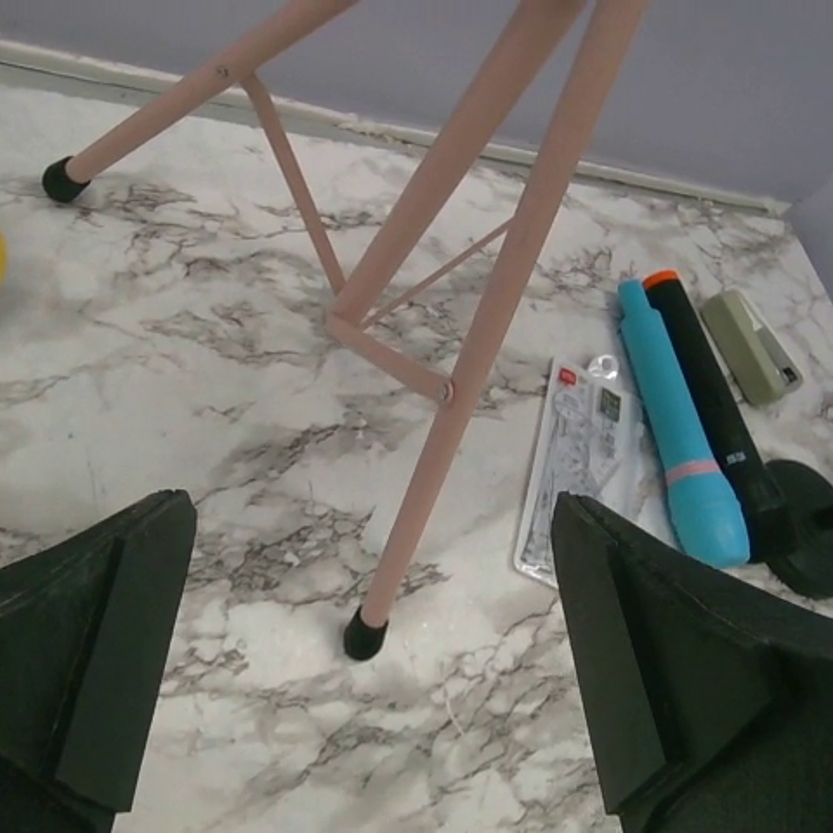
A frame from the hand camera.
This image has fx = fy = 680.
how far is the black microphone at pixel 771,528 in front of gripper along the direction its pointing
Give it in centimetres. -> The black microphone at pixel 771,528: 16.4 centimetres.
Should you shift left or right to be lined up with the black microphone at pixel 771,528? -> That's right.
